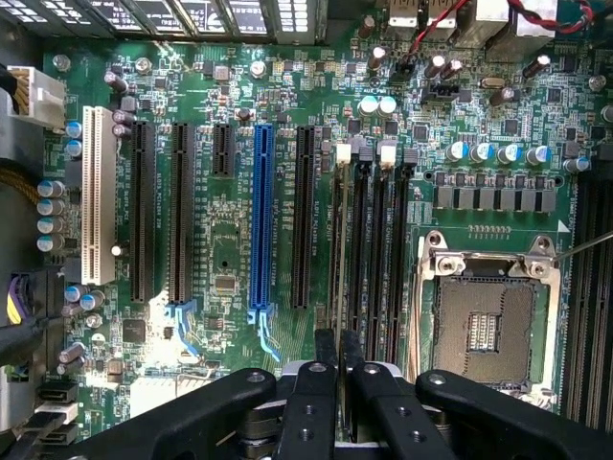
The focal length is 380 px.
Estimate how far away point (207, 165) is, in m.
0.192
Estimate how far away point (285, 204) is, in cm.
19.2
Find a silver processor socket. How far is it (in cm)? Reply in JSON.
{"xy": [484, 321], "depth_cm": 19.4}
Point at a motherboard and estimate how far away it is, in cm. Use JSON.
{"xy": [231, 260], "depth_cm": 19.5}
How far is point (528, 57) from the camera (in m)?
0.186
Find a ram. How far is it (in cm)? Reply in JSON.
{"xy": [338, 252], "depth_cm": 19.1}
